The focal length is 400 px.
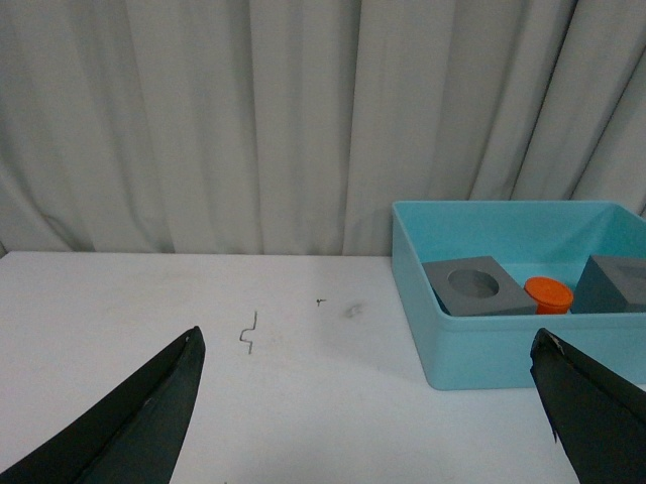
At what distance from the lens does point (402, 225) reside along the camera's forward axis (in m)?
0.481

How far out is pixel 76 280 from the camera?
544 mm

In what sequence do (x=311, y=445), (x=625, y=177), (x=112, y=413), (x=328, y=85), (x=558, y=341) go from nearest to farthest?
(x=112, y=413)
(x=558, y=341)
(x=311, y=445)
(x=328, y=85)
(x=625, y=177)

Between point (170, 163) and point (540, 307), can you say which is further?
point (170, 163)

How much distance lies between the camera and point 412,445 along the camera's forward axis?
349 mm

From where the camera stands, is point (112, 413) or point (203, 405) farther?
point (203, 405)

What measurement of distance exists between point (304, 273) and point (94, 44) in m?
0.364

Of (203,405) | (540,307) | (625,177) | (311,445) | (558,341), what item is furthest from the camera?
(625,177)

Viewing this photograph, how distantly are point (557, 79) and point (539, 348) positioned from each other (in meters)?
0.477

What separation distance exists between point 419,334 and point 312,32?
338 millimetres

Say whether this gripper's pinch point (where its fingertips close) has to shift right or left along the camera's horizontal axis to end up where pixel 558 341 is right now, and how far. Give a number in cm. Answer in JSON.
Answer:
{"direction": "right", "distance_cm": 4.6}

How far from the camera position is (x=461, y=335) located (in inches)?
13.83

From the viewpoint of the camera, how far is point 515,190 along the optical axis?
1.796 ft

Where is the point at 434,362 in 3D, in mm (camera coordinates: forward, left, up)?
(381, -106, -109)

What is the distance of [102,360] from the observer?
1.401 ft

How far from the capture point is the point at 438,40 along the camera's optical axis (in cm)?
43.0

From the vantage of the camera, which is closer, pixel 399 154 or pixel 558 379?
pixel 558 379

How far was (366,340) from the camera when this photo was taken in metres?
0.456

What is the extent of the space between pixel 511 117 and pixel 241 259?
40.3 centimetres

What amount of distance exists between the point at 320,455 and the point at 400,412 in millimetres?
86

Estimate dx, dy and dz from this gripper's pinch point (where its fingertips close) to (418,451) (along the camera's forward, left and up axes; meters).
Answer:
(0.242, -0.073, -0.153)

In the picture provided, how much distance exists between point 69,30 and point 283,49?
0.733ft

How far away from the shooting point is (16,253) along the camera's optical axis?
599mm

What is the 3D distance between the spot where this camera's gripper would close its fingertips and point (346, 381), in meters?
0.325

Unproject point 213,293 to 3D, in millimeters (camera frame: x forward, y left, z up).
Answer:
(524, 142, -60)

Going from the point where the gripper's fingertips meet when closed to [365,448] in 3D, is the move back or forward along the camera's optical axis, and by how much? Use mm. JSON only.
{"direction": "forward", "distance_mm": 244}

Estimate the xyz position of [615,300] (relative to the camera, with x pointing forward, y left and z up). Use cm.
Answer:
(41.6, -30.5, -5.6)
